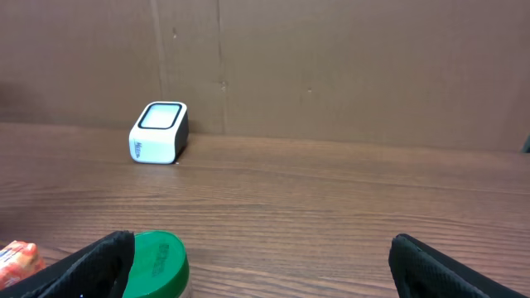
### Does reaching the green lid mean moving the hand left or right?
left

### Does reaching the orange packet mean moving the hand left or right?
left

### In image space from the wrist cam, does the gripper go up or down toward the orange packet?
down

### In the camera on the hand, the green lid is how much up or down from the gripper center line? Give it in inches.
down by 3.1 inches

